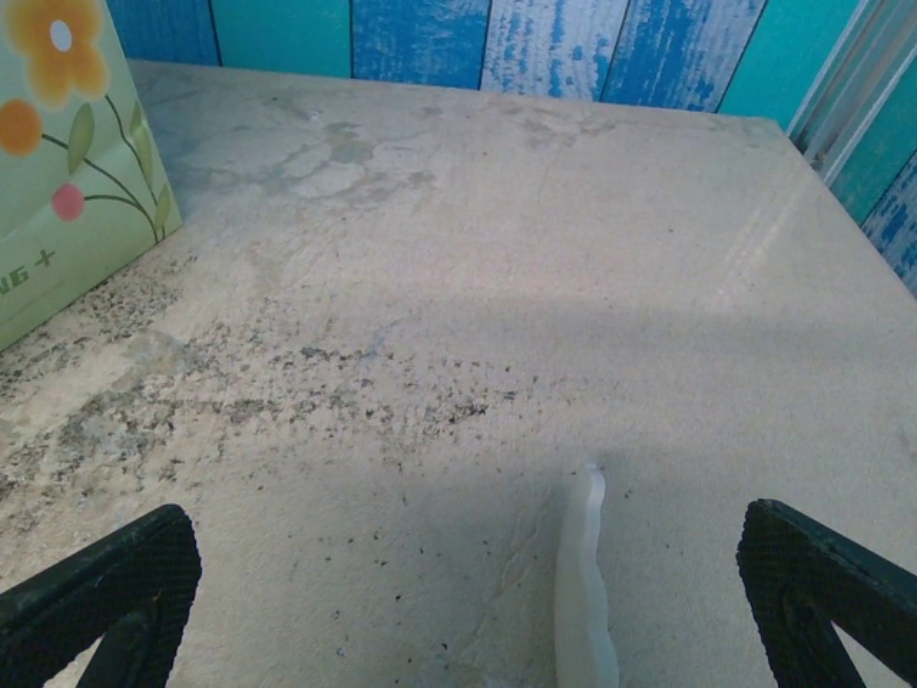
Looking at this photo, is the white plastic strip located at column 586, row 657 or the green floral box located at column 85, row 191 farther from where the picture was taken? The green floral box is further away.
